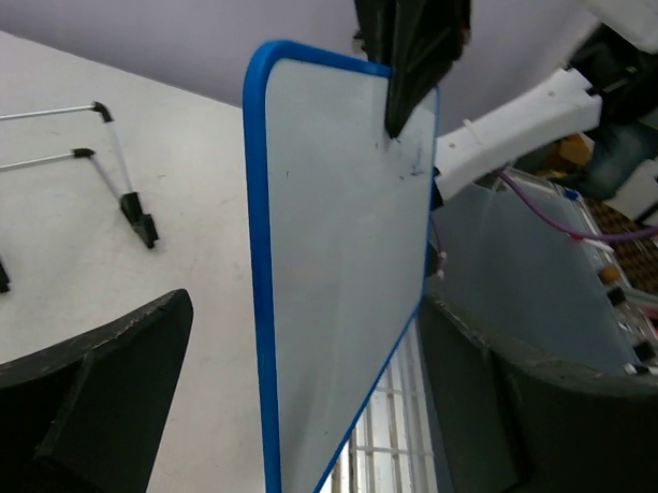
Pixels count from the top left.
> How much more distant than the board at (x=342, y=260) is point (x=186, y=245)? Answer in a sentence.
Seen from the camera, point (x=186, y=245) lies further off than the board at (x=342, y=260) by about 29.1 cm.
> What is the depth value of point (x=39, y=294)? Answer in a sentence.
The range from the camera to point (x=39, y=294) is 40.2 cm.
> How much larger is the depth of point (x=615, y=135) than that of point (x=465, y=437)? Answer in a sentence.
In this image, point (x=615, y=135) is behind point (x=465, y=437) by roughly 138.4 cm.
> Measure point (x=465, y=437) to the board at (x=342, y=260), straight line. Answer in a sentence.
In the real scene, point (x=465, y=437) and the board at (x=342, y=260) are separated by 12.3 cm, point to point.
> Which one's nearer, point (x=635, y=191) or point (x=472, y=147)? Answer in a sentence.
Looking at point (x=635, y=191) and point (x=472, y=147), what sits nearer the lens is point (x=472, y=147).
> Depth estimate for point (x=211, y=125), please. Answer in a sentence.
In camera coordinates, point (x=211, y=125) has a depth of 66.2 cm.
> What's the as-the-crow-flies distance from point (x=186, y=245) to point (x=635, y=191)? Answer in a sentence.
A straight line from point (x=186, y=245) to point (x=635, y=191) would be 165.2 cm long.
